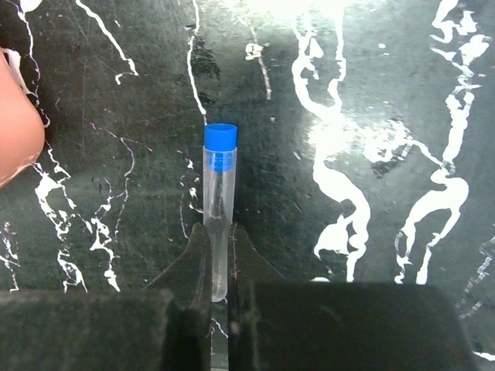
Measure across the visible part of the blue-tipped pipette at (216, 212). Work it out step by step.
Real span ≈ 1.3 cm
Edges: (203, 212), (232, 213)
Span in pixels = √((232 - 203)² + (213 - 212)²) = 29 px
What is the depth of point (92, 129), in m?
0.15
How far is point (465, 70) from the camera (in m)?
0.12
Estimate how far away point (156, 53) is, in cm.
13.4
